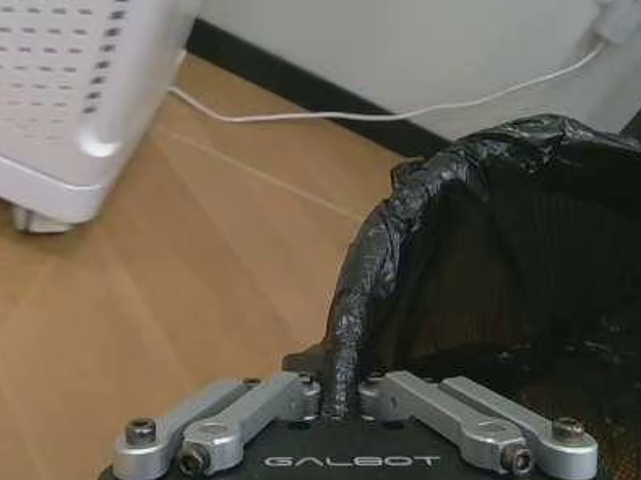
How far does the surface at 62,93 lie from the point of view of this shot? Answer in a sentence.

The camera sees the surface at 62,93 at a depth of 476 millimeters.

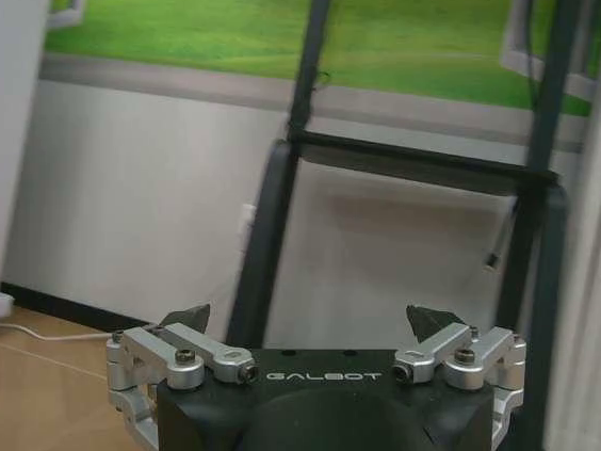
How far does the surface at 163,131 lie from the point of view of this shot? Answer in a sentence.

The camera sees the surface at 163,131 at a depth of 1151 millimeters.

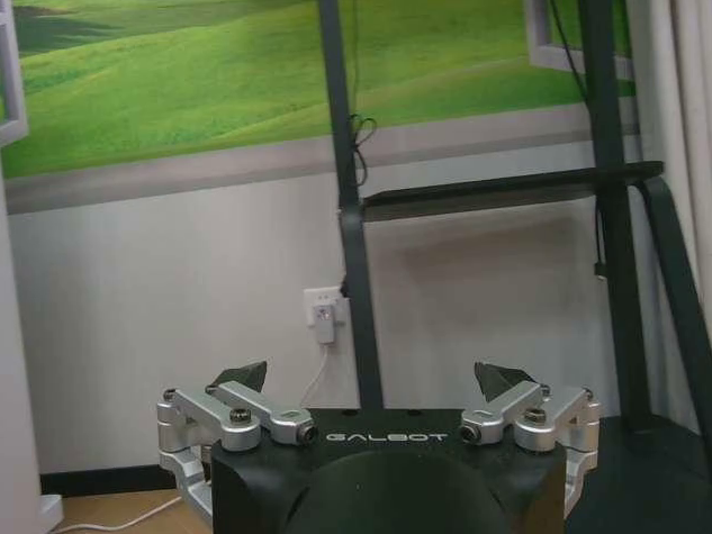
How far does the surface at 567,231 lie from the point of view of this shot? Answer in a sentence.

The camera sees the surface at 567,231 at a depth of 979 millimeters.

